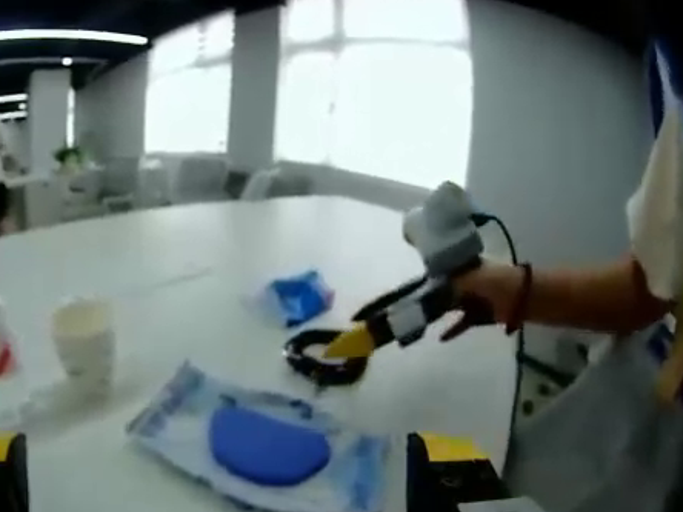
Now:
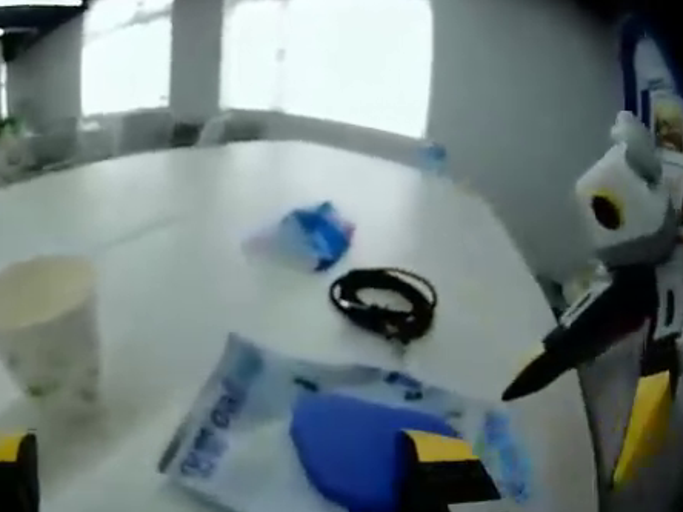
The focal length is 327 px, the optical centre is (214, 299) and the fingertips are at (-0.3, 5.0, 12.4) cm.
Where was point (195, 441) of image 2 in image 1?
[150, 419]
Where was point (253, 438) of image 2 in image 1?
[184, 424]
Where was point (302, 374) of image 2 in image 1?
[226, 393]
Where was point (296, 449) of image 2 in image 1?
[209, 435]
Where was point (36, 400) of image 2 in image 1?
[73, 378]
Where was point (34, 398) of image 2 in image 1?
[72, 377]
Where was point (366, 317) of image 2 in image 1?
[300, 364]
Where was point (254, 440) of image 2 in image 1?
[185, 425]
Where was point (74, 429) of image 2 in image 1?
[88, 400]
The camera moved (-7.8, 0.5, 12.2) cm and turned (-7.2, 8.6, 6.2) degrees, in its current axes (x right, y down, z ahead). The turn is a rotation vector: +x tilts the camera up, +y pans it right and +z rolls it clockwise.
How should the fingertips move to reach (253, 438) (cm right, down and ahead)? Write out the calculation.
Same point in image 1: (184, 424)
Lens distortion: small
Corrected for the turn = (184, 424) rotated by (7.2, -8.6, -6.2) degrees = (147, 386)
Parallax in x = 147 − 253 = -106 px
Pixels from centre = 147 − 214 = -67 px
Depth = (focal length × move right − pixels from centre × move ahead) ÷ parallax = (327 × (-7.8) − (-67) × 12.2) ÷ (-106) = (-2550.6 − (-817.4)) ÷ (-106) = -1733.2 ÷ (-106) = 16.4 cm
Right of the camera ≈ 2.1 cm
Down from the camera ≈ 7.5 cm
Offset = (right, down, depth) − fingertips = (2.1, 7.5, 16.4) − (-0.3, 5.0, 12.4) = (2.4, 2.5, 4.0) cm
Between the fingers? no
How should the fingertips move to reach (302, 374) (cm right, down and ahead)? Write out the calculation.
Same point in image 1: (226, 393)
Lens distortion: small
Corrected for the turn = (226, 393) rotated by (7.2, -8.6, -6.2) degrees = (185, 351)
Parallax in x = 185 − 302 = -117 px
Pixels from centre = 185 − 214 = -29 px
Depth = (focal length × move right − pixels from centre × move ahead) ÷ parallax = (327 × (-7.8) − (-29) × 12.2) ÷ (-117) = (-2550.6 − (-353.8)) ÷ (-117) = -2196.8 ÷ (-117) = 18.8 cm
Right of the camera ≈ 5.3 cm
Down from the camera ≈ 4.5 cm
Offset = (right, down, depth) − fingertips = (5.3, 4.5, 18.8) − (-0.3, 5.0, 12.4) = (5.6, -0.5, 6.4) cm
Between the fingers? no
